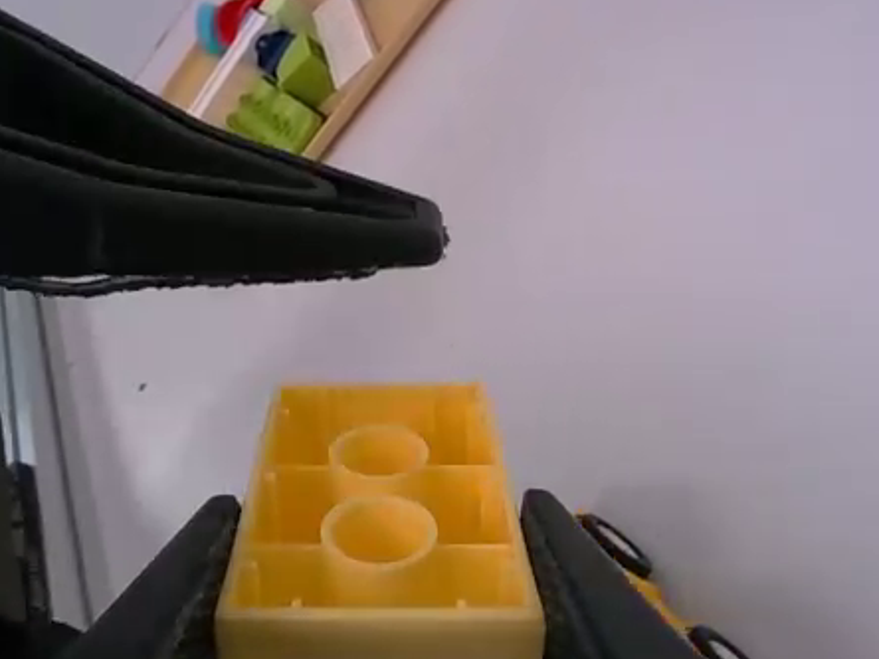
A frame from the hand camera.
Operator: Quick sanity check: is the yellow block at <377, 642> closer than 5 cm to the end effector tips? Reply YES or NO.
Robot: YES
